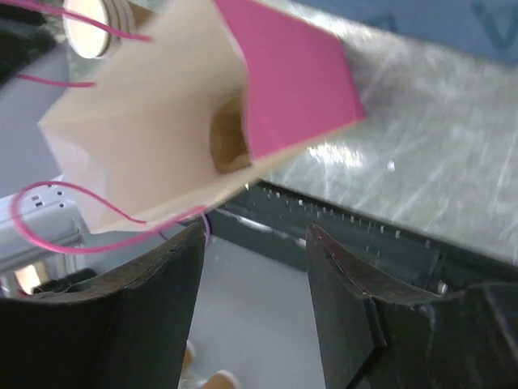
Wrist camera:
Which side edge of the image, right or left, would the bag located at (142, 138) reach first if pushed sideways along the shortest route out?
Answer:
left
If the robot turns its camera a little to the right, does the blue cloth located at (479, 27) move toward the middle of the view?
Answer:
yes
